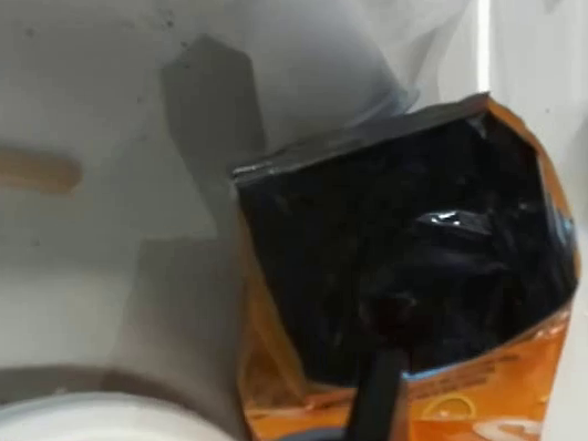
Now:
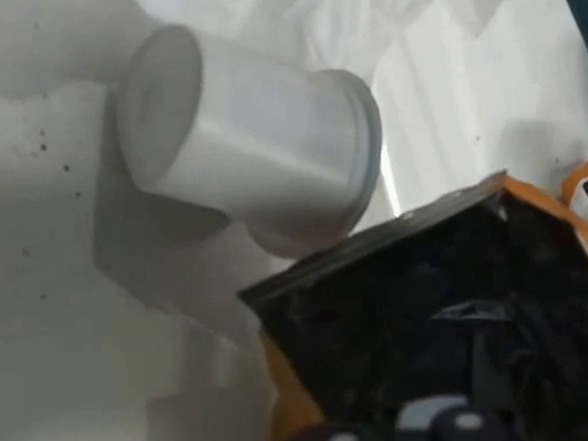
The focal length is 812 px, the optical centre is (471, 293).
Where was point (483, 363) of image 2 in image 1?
[466, 259]
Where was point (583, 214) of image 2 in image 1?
out of view
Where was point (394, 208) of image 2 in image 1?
hidden
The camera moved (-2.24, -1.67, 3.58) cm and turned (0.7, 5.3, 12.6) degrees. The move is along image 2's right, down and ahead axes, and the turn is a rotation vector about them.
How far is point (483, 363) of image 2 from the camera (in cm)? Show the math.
Same point in image 1: (466, 259)
Lens distortion: small
Without the rotation = (466, 259) rotated by (-0.7, -5.3, -12.6) degrees = (385, 279)
Disparity in x = 385 - 483 = -98 px
Pixels from centre = 385 - 471 = -86 px
Depth = (focal length * move right - pixels from centre * move ahead) / disparity = (812 * (-2.24) - (-86) * 3.58) / (-98) = (-1818.88 - (-307.88)) / (-98) = -1511 / (-98) = 15.4 cm
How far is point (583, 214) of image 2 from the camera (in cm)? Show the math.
Same point in image 1: out of view, so can't triangulate
Depth by eye ≈ 40.1 cm
